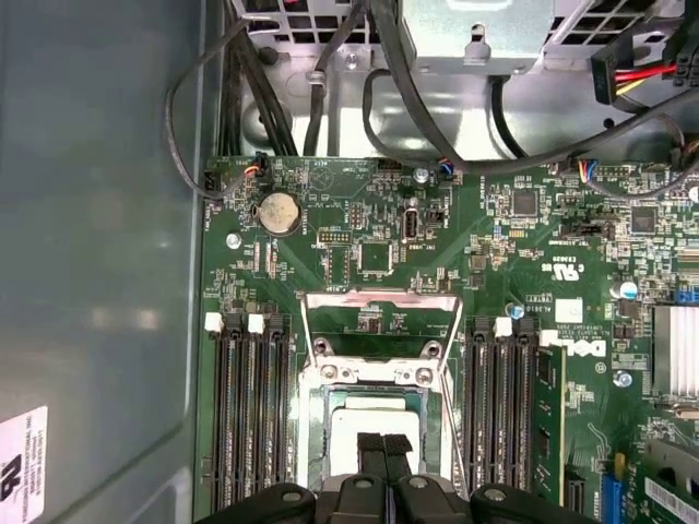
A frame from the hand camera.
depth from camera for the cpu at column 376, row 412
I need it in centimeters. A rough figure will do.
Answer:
21 cm
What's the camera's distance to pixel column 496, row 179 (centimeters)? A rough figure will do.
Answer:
22 cm
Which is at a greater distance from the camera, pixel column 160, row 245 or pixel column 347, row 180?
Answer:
pixel column 347, row 180
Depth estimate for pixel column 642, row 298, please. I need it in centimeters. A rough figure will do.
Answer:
21 cm
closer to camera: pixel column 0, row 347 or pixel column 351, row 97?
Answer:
pixel column 0, row 347
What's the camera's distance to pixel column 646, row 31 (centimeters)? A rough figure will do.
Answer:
20 cm
